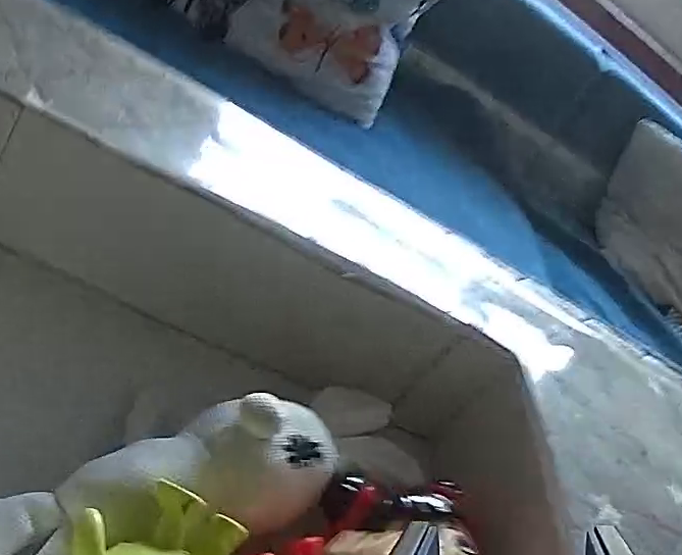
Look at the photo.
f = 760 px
[INFO] the white open box @ x=1, y=173 compared to the blue sofa @ x=511, y=133, nearer: the white open box
[INFO] lens-to-white knit plush @ x=266, y=449 distance: 0.24 meters
[INFO] pixel x=381, y=168 distance to camera: 1.39 meters
[INFO] depth at pixel x=56, y=380: 0.27 meters
[INFO] measured depth of pixel x=510, y=120: 1.81 meters
[INFO] far object pixel x=534, y=106 vs pixel x=534, y=271: pixel x=534, y=106
[INFO] closer one (pixel x=659, y=183, pixel x=260, y=405): pixel x=260, y=405
